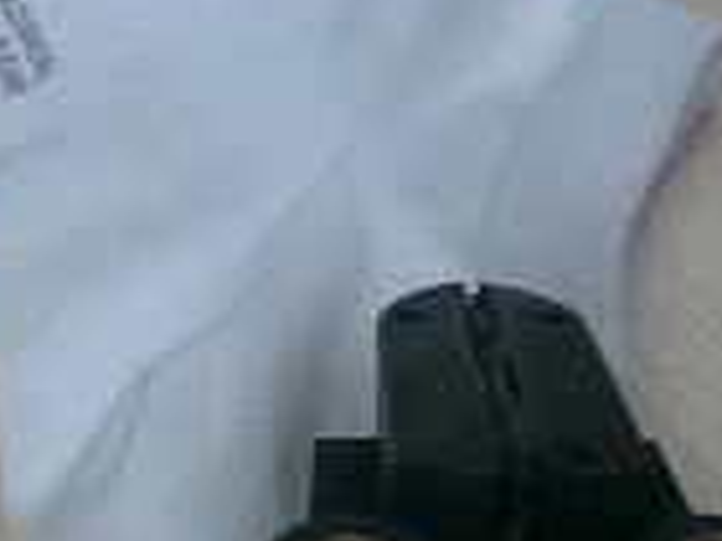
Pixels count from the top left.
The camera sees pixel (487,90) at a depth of 11.7 cm.
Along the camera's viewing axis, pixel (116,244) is 10.8 cm out.
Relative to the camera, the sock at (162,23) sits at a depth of 12.8 cm.
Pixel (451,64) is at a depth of 12.0 cm.
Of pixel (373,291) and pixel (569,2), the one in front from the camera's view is pixel (373,291).
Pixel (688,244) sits 12.0 cm from the camera.
